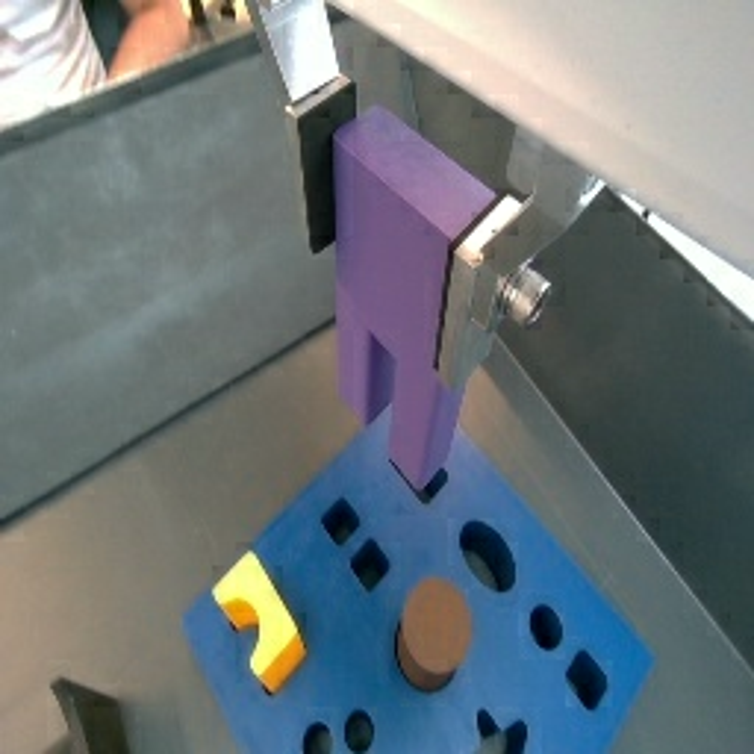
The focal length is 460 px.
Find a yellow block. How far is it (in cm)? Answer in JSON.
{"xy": [248, 596], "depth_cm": 27.1}
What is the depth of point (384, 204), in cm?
13.2
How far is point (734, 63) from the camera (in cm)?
5.5
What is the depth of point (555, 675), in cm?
30.0
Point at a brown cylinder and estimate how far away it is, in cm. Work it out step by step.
Location: (434, 640)
Edge pixels: (399, 634), (469, 634)
Size in the image = 469 - 399 = 70 px
Actual size ≈ 4.1 cm
Depth = focal length * actual size / size in the image = 460 * 4.1 / 70 = 26.9 cm
